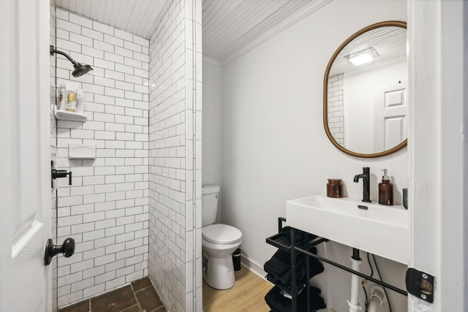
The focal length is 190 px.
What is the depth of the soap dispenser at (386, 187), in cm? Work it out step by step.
Opposite edges: (385, 168), (385, 205)
Physical size ≈ 22.5 cm
Size in pixels = 205 - 168 = 37 px
Depth = focal length × physical size / size in pixels = 190 × 22.5 / 37 = 115.5 cm
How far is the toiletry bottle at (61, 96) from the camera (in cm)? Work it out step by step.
Opposite edges: (61, 83), (61, 109)
Physical size ≈ 21.1 cm
Size in pixels = 109 - 83 = 26 px
Depth = focal length × physical size / size in pixels = 190 × 21.1 / 26 = 154.2 cm
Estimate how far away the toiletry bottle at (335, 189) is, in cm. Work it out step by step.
Opposite edges: (334, 178), (334, 198)
Physical size ≈ 14.1 cm
Size in pixels = 198 - 178 = 20 px
Depth = focal length × physical size / size in pixels = 190 × 14.1 / 20 = 133.9 cm
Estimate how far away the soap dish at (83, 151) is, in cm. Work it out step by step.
Opposite edges: (68, 151), (96, 151)
Physical size ≈ 24.7 cm
Size in pixels = 96 - 68 = 28 px
Depth = focal length × physical size / size in pixels = 190 × 24.7 / 28 = 167.6 cm
